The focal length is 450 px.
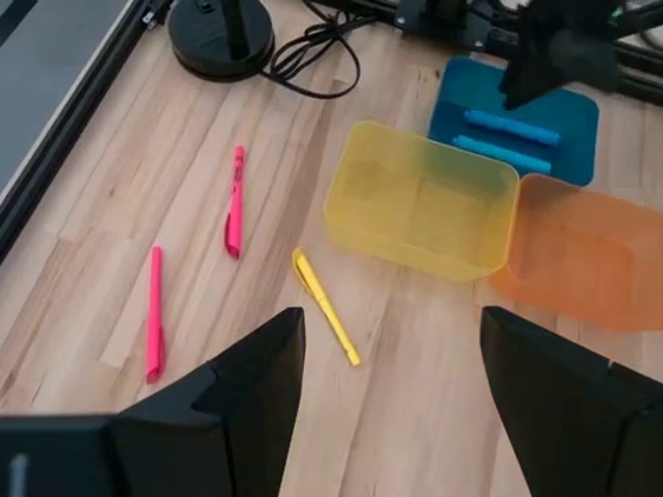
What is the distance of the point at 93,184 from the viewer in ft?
1.639

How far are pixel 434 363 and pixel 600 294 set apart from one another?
0.212 meters

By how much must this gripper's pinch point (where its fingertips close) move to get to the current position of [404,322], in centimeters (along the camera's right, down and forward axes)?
(6.0, 5.7, 35.6)

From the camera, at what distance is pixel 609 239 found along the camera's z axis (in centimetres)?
50.7

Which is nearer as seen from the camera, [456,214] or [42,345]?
[42,345]

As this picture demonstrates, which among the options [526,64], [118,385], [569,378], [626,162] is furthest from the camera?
[626,162]

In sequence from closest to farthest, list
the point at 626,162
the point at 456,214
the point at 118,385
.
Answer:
the point at 118,385
the point at 456,214
the point at 626,162

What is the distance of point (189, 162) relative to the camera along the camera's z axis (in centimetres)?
51.7

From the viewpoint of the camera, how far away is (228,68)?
54.4 cm

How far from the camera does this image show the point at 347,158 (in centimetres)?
48.0

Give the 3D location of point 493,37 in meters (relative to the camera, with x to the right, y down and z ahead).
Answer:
(0.219, -0.283, 0.590)

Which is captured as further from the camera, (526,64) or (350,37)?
(350,37)

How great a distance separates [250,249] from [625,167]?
1.584ft

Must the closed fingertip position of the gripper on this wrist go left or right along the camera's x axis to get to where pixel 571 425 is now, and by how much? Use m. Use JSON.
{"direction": "right", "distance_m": 0.022}

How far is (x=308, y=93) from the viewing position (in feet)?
1.752

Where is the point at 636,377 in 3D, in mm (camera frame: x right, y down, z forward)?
(48, 20, 67)

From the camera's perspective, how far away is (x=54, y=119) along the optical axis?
0.510 m

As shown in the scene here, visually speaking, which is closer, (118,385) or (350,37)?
(118,385)

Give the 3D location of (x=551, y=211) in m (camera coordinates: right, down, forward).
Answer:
(0.254, -0.042, 0.501)

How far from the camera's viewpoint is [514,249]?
0.500 metres

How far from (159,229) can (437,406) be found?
13.42 inches

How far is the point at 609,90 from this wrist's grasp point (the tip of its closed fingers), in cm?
33.1

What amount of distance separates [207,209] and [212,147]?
80 mm

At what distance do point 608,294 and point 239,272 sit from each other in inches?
16.14

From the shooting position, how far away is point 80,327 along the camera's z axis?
44.4 cm

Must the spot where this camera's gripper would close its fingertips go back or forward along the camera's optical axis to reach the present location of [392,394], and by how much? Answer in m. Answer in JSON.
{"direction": "forward", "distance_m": 0.330}

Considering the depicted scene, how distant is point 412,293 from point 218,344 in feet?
0.672
